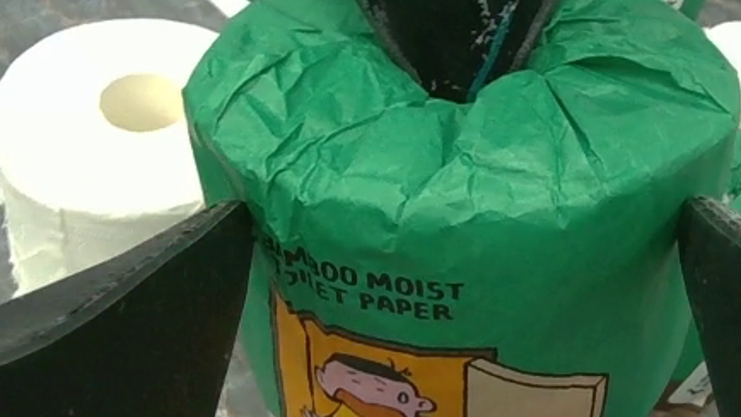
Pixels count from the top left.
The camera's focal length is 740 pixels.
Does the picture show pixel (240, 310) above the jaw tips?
no

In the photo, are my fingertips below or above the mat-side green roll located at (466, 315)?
above

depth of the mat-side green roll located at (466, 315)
approximately 5.3 inches

